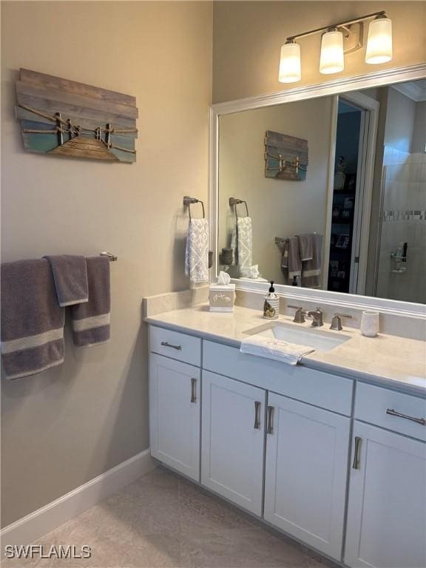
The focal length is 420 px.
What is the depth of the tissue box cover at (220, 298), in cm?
226.6
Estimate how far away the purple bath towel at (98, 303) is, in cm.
181.4
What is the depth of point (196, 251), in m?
2.254
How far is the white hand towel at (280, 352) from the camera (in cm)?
165.3
